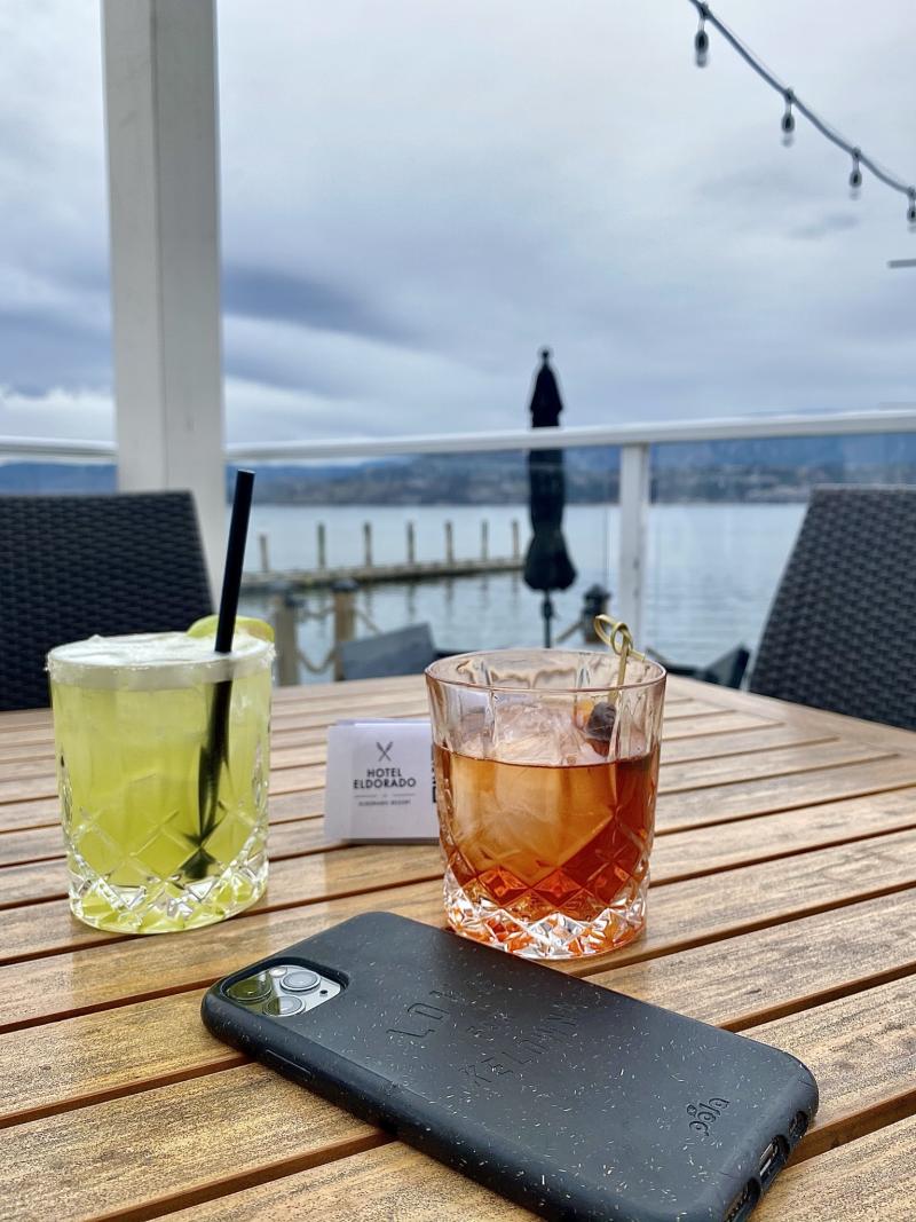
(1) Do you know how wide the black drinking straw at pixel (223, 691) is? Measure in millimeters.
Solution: 6mm
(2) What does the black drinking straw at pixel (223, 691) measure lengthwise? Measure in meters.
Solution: 0.154m
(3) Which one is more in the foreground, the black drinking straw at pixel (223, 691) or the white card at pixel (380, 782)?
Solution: The black drinking straw
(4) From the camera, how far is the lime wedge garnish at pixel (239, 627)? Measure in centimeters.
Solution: 58.9cm
